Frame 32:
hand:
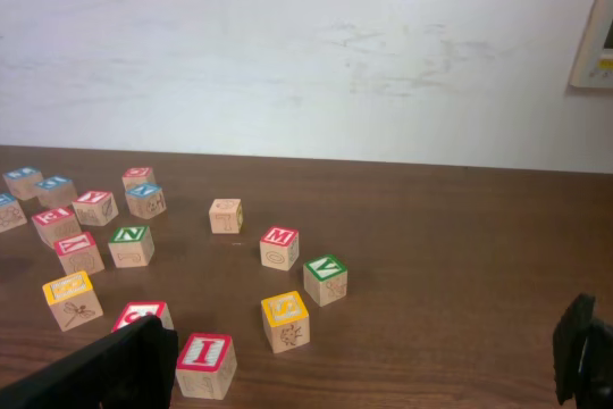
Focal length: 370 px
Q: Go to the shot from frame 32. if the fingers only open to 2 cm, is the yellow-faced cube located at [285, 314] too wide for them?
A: Yes.
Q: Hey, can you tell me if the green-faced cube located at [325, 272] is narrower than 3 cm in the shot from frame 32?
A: No.
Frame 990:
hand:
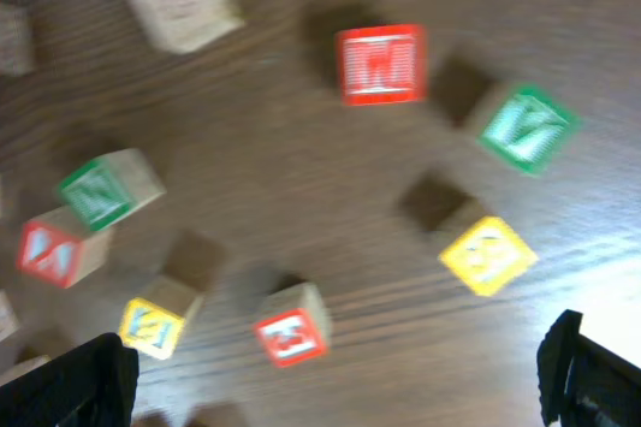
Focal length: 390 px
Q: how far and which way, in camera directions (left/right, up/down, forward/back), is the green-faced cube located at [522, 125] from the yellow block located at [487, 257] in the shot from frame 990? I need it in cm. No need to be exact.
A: Right 1 cm, then up 6 cm, then back 2 cm.
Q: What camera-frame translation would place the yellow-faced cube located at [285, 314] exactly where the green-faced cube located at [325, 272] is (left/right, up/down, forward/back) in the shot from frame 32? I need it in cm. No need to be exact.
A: Right 3 cm, then up 2 cm, then forward 4 cm.
